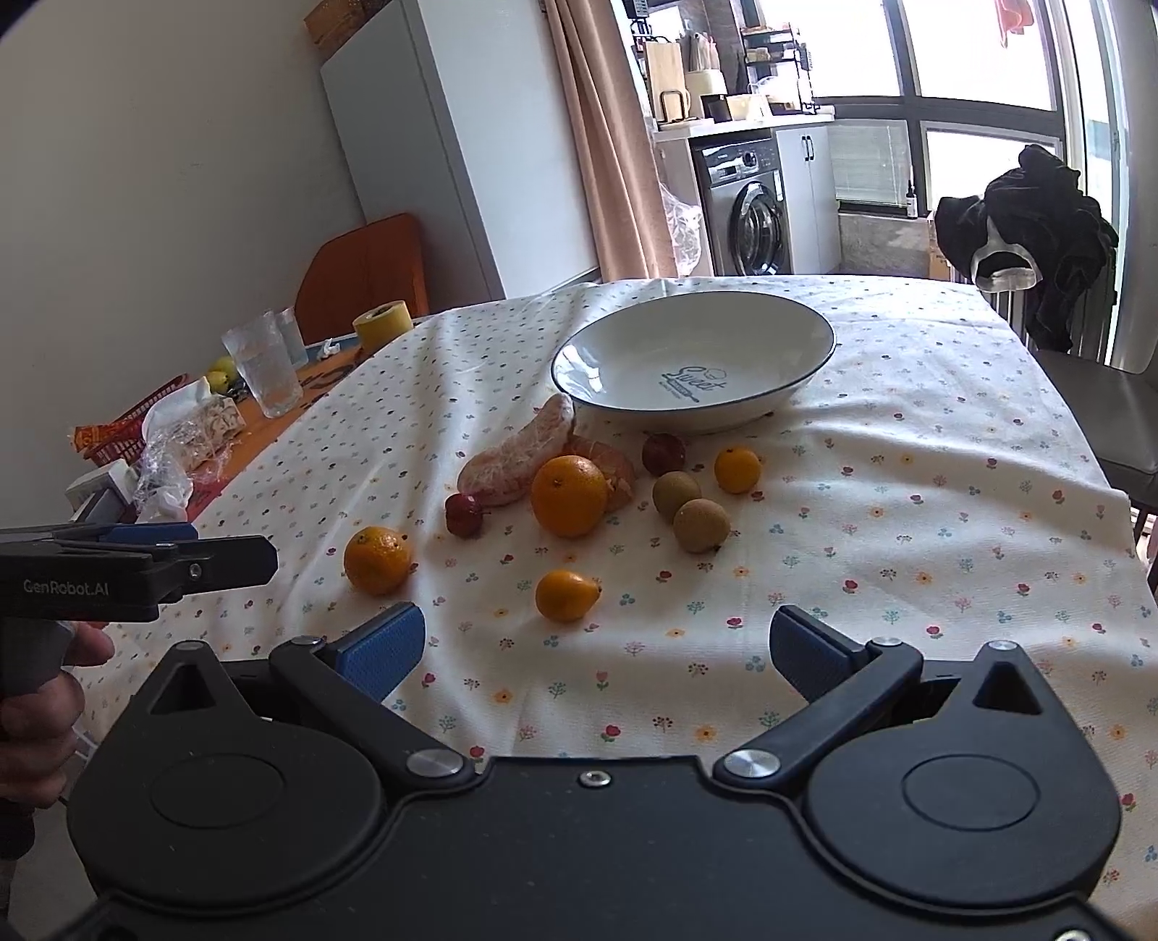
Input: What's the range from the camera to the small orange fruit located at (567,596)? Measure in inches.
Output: 10
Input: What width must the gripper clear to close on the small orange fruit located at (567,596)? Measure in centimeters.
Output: 3
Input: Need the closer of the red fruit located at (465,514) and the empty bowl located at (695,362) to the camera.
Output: red fruit
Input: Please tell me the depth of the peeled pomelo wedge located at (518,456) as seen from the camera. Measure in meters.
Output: 0.33
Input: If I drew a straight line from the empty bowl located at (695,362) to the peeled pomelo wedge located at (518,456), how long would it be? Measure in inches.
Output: 7
